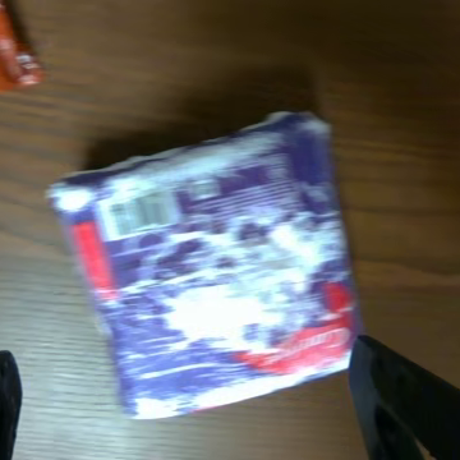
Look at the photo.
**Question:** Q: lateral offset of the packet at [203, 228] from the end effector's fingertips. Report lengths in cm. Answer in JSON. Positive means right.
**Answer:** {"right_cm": 1.3}

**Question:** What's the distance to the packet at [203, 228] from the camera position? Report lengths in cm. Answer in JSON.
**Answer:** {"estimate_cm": 18.5}

